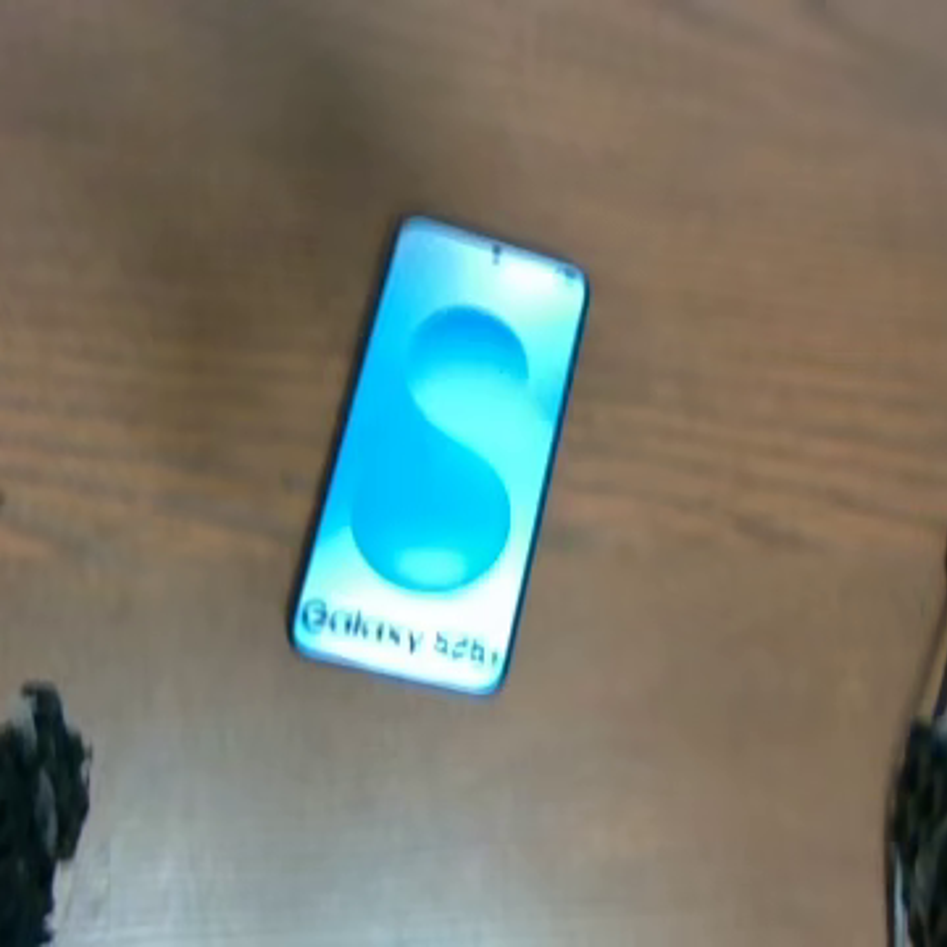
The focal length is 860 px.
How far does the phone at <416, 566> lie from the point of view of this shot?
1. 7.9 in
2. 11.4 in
2. 11.4 in
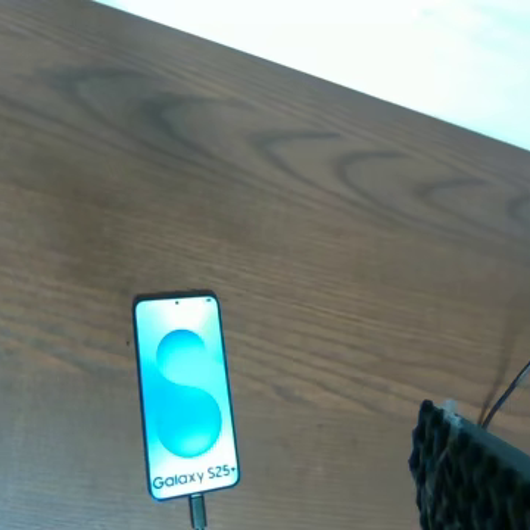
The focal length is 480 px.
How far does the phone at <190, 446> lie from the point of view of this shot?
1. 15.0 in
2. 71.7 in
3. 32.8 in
1. 15.0 in
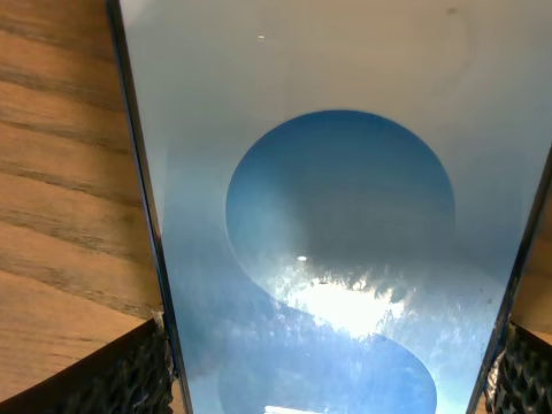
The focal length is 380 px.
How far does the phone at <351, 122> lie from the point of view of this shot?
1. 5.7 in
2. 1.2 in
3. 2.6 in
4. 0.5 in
3. 2.6 in
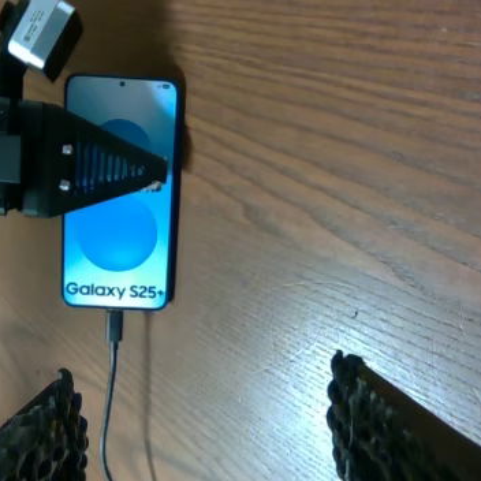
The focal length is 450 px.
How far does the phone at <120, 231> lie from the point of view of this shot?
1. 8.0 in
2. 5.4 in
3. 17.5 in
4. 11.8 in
4. 11.8 in
